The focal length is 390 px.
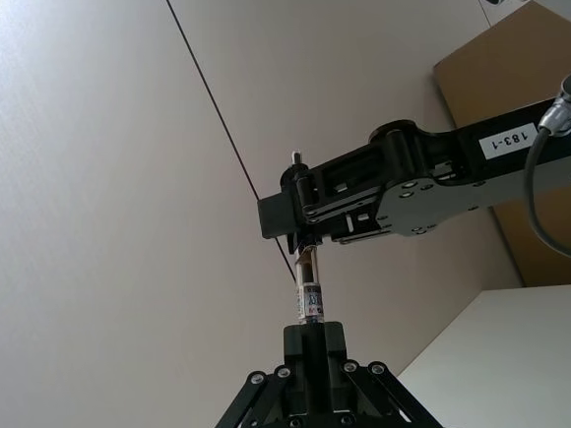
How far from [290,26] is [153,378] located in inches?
25.30

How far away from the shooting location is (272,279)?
2.069ft

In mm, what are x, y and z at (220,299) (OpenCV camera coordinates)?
(-97, 127, 577)

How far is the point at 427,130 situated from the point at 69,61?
2.450 ft

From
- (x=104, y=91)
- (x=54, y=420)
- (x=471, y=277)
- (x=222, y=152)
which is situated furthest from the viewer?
(x=471, y=277)

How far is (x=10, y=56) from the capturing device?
1.571ft

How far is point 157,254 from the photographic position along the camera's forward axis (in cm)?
53.8

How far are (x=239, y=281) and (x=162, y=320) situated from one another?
126 mm

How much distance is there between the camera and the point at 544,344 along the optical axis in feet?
2.03

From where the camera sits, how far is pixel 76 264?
1.584ft

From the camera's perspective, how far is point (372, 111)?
0.82m

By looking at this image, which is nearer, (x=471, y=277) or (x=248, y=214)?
(x=248, y=214)

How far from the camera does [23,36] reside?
1.609ft

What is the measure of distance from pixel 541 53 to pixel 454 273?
49.4cm

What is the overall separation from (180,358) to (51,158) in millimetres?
309

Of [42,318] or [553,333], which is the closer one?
[42,318]

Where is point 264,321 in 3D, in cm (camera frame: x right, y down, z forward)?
(-3.3, 16.9, 61.0)

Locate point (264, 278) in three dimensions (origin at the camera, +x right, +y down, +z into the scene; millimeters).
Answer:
(-34, 104, 623)

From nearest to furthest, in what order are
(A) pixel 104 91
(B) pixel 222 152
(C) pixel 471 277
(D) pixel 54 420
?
(D) pixel 54 420 < (A) pixel 104 91 < (B) pixel 222 152 < (C) pixel 471 277

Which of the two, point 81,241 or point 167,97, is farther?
point 167,97

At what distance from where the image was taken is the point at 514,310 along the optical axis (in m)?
0.74

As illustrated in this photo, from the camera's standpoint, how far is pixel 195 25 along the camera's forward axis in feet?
2.05

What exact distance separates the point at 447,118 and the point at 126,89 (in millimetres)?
764
